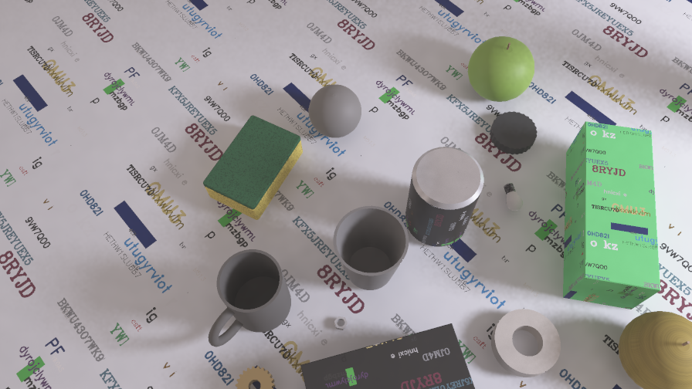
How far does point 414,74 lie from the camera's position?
789mm

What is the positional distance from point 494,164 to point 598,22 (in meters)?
0.291

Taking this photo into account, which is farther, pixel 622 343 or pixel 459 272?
pixel 459 272

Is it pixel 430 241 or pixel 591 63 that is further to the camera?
pixel 591 63

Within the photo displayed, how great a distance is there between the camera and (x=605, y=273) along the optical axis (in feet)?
1.905

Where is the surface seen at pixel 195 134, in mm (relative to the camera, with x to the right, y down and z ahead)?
(-197, -78, 752)

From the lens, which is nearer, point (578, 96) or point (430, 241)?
point (430, 241)

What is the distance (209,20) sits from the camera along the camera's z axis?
33.17 inches

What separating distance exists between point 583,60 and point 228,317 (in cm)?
58.5

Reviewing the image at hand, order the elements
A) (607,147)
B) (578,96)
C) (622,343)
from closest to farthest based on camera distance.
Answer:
(622,343)
(607,147)
(578,96)

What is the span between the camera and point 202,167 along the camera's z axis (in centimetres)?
73.0

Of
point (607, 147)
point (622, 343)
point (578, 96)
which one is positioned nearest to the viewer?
point (622, 343)

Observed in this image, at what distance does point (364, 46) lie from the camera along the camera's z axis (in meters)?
0.814

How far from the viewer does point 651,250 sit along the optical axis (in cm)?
59.1

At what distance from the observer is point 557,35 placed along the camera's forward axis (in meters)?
0.815

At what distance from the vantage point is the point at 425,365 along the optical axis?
557mm

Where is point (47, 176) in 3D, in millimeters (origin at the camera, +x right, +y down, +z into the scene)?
(-379, -23, 729)

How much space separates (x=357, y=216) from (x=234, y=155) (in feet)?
0.600

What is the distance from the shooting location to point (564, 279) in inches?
25.39

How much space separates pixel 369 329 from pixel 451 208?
16.6 cm

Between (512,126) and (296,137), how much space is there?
0.274m

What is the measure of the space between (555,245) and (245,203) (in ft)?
1.196

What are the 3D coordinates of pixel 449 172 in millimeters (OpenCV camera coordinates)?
(107, -23, 593)
